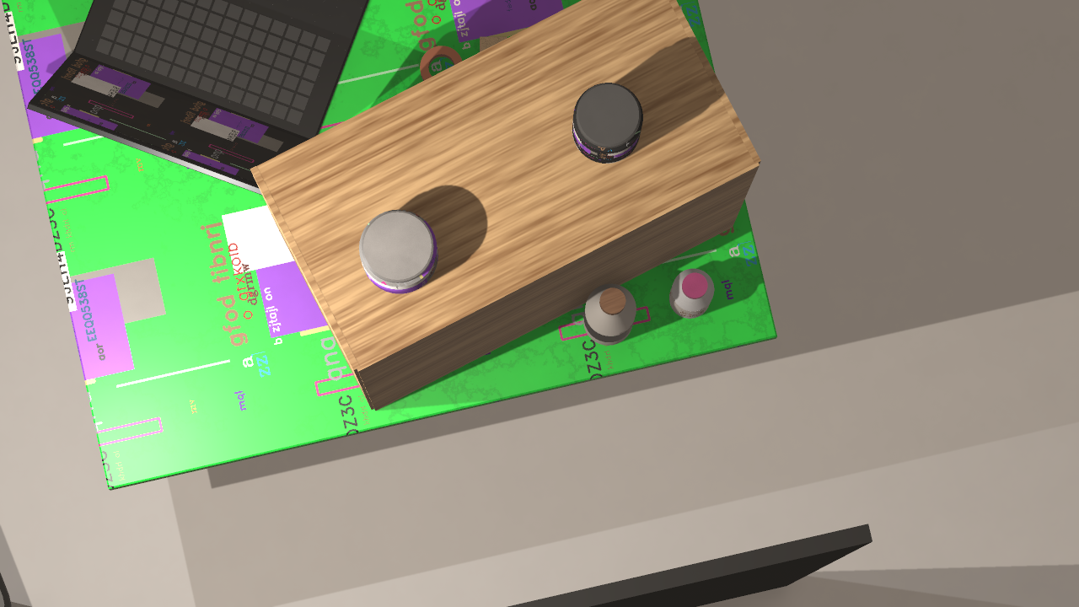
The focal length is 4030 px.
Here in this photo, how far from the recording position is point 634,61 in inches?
171.49

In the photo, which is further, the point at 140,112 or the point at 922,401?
the point at 922,401

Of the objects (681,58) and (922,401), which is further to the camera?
(922,401)

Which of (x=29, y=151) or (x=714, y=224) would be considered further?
(x=29, y=151)

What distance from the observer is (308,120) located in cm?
488.3

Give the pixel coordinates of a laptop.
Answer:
[205,77]

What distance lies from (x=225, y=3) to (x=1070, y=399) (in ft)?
5.060

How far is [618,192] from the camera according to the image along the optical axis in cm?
434.1

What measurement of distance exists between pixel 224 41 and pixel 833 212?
124.8 cm

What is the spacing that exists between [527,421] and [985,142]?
0.777 metres

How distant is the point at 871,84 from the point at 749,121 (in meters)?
0.185

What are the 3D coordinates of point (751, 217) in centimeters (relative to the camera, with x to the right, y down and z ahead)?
(30.6, -12.5, 582.5)

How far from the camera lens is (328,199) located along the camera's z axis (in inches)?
170.80

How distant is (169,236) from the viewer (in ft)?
16.009

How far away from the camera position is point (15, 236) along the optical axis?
19.079 feet

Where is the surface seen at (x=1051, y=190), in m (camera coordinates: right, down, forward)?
(0.741, -0.163, 5.832)

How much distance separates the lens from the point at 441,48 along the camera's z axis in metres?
4.886

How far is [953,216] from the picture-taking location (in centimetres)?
582.7
